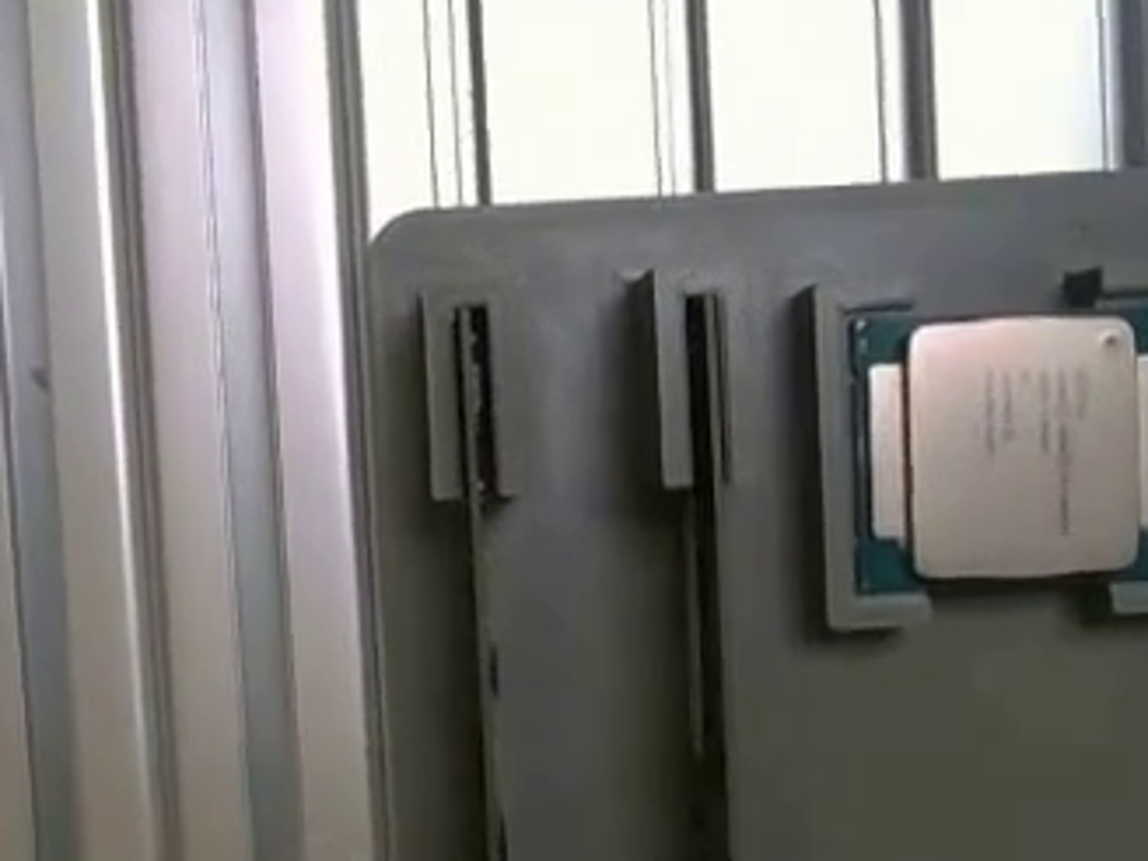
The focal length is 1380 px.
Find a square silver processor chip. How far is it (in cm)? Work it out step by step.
Location: (1020, 400)
Edge pixels: (1021, 320), (1027, 576)
Size in the image = √((1027 − 1021)² + (576 − 320)²) = 256 px
Physical size ≈ 4.2 cm
Distance from the camera = focal length × physical size / size in the image = 1380 × 4.2 / 256 = 22.6 cm
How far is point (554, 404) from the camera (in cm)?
23.9
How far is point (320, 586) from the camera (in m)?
0.248
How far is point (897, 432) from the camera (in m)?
0.225
